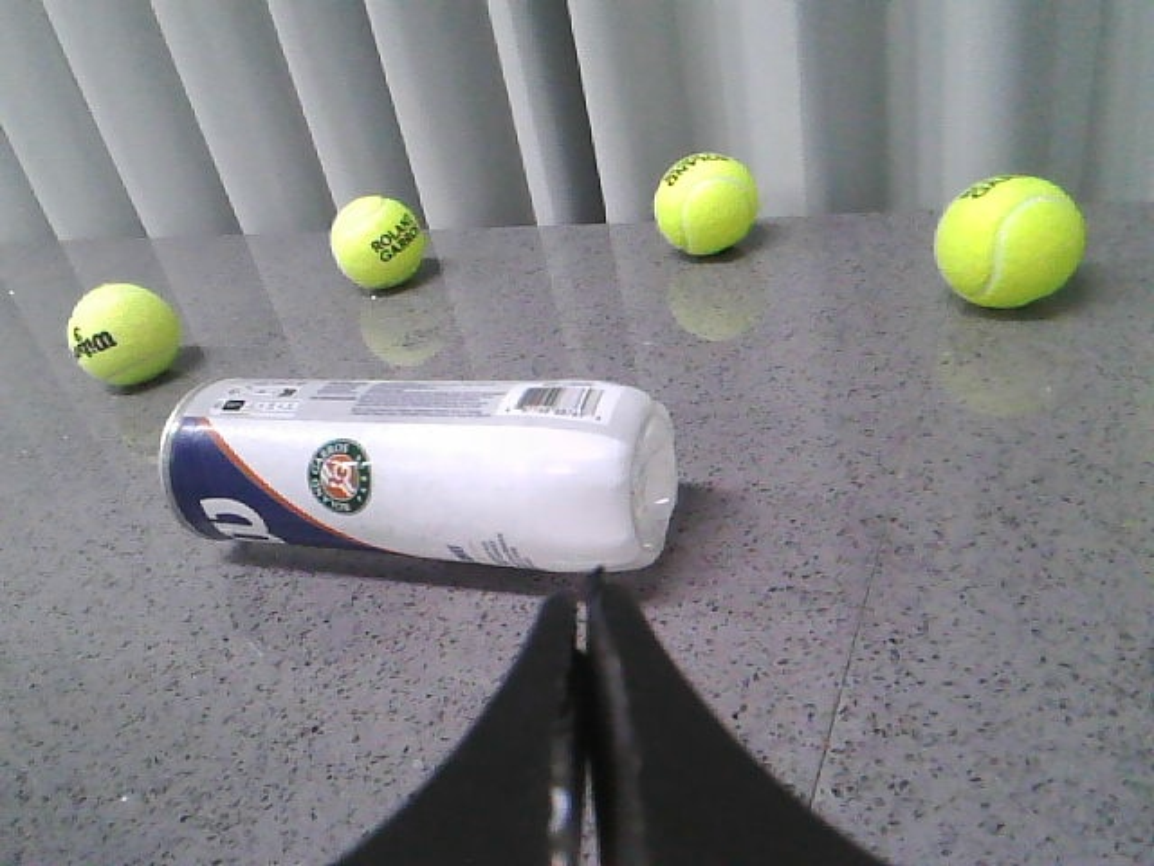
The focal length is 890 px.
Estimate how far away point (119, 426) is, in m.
0.554
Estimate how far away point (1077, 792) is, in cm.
23.8
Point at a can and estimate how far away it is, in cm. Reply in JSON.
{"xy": [547, 477], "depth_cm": 31.3}
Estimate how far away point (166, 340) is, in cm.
59.7
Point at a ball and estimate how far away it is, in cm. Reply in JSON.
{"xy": [1012, 235], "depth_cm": 43.0}
